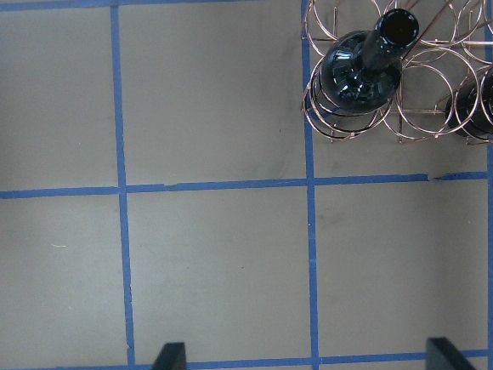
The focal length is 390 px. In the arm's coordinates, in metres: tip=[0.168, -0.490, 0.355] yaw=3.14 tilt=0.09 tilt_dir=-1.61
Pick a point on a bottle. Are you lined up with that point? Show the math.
Bottle: pixel (359, 76)
Where the gripper would land: (283, 248)
Error right in the picture ≈ 0.062 m
Error up in the picture ≈ 0.163 m
Picture right, in the arm's axes = (cos(yaw), sin(yaw)) = (cos(3.14), sin(3.14)) = (-1.000, 0.002)
Picture up, in the arm's axes = (-sin(yaw), cos(yaw)) = (-0.002, -1.000)
Move = error right × picture right + error up × picture up = 0.062 × (-1.000, 0.002) + 0.163 × (-0.002, -1.000) = (-0.062, -0.163) m
Goal = tip + move = (0.168, -0.490) + (-0.062, -0.163) = (0.106, -0.653) m
Length of the move = √((-0.062)² + (-0.163)²) = 0.174 m
Lined up (within 0.02 m)? 0.174 ≥ 0.02, so no
